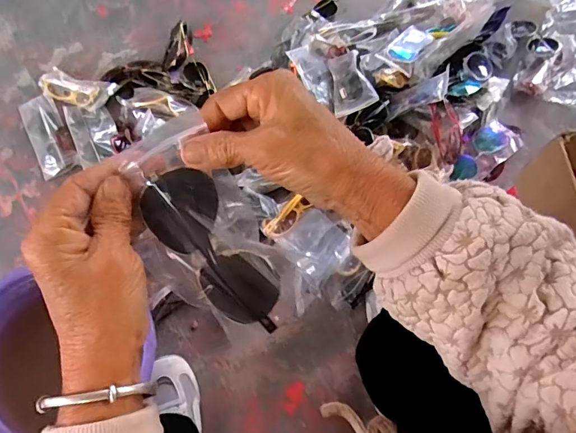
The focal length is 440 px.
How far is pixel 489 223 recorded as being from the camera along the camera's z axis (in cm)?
24.1

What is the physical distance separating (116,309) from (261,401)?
53.5 cm

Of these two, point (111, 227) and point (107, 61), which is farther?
point (107, 61)

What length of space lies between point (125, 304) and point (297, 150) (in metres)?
0.128

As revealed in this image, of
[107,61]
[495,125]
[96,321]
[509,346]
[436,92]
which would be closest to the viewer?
[96,321]

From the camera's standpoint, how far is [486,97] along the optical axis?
85.0 centimetres

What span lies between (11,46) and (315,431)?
104.0 cm

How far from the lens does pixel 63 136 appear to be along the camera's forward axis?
2.928ft

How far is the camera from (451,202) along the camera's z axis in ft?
0.861

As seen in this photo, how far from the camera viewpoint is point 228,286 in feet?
0.994

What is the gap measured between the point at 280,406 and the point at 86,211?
0.563 m

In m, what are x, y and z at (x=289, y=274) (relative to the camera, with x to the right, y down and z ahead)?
(0.002, 0.102, 0.772)

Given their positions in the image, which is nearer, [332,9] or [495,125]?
[495,125]

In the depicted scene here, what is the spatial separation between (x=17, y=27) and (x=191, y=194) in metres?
1.027

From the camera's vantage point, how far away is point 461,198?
0.879ft

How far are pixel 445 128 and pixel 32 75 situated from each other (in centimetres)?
89.0

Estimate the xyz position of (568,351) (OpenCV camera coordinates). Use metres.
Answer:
(0.159, 0.077, 0.249)

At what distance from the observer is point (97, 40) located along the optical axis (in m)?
1.013

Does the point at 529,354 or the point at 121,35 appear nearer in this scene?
the point at 529,354

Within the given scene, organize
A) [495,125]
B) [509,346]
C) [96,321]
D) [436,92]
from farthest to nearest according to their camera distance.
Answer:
[495,125] > [436,92] > [509,346] > [96,321]

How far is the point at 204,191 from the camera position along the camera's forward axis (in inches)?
11.50

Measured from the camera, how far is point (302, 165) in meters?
0.247

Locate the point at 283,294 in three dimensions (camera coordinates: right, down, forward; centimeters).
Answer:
(-0.8, 13.7, 77.6)
